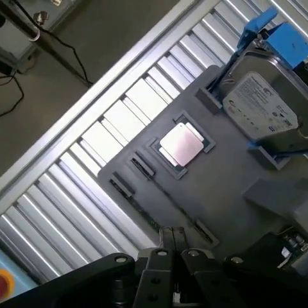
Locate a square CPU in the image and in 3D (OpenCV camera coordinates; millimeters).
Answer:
[180,143], at (32, -12, 302)

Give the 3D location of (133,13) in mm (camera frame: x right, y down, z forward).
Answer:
(-95, -641, 1153)

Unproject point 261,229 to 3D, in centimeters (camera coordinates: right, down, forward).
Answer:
(13.3, 9.3, 31.0)

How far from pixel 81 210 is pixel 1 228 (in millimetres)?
111

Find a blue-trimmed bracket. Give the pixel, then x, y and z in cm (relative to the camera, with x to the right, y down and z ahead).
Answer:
(289, 45), at (8.7, -7.0, 16.1)

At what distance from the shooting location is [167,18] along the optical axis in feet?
1.065

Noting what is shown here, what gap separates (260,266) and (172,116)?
0.786ft

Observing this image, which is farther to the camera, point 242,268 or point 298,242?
point 298,242

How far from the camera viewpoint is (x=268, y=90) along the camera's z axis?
0.653ft

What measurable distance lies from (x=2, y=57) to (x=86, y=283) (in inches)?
47.04

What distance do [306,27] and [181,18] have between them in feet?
0.527

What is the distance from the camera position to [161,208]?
313mm

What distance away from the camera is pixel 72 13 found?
45.95 inches

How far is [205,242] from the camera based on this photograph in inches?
11.57

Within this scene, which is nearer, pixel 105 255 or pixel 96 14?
pixel 105 255

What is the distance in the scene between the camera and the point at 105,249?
322 millimetres

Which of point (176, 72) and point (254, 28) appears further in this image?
point (176, 72)

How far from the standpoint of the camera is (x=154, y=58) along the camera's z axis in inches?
12.82

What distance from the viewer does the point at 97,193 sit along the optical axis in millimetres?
324
